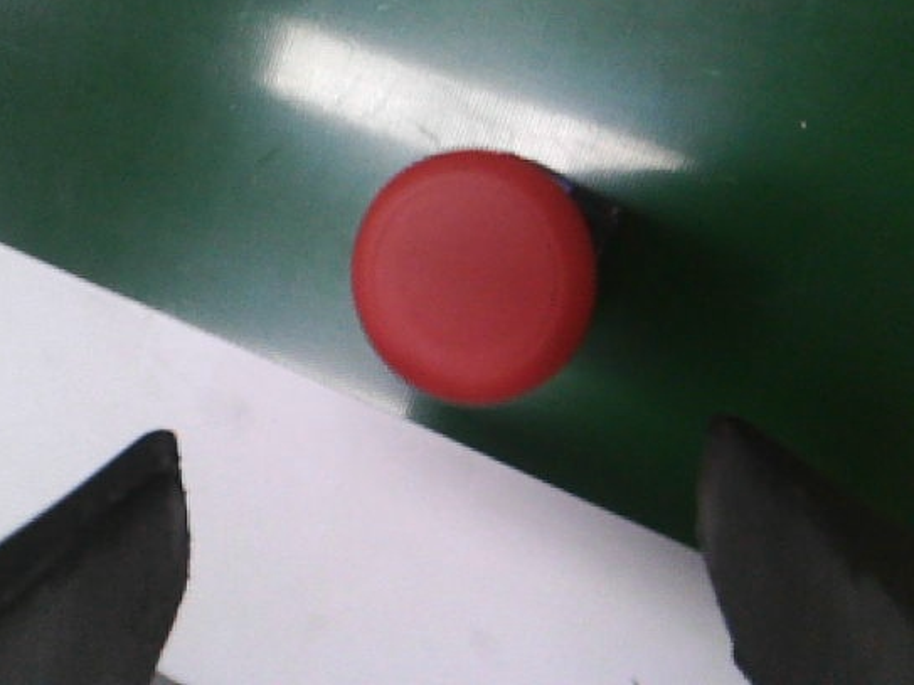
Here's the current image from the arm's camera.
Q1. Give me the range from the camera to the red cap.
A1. 0.112 metres

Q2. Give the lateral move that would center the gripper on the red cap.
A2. 0.002 metres right

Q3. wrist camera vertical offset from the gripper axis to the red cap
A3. 0.030 metres up

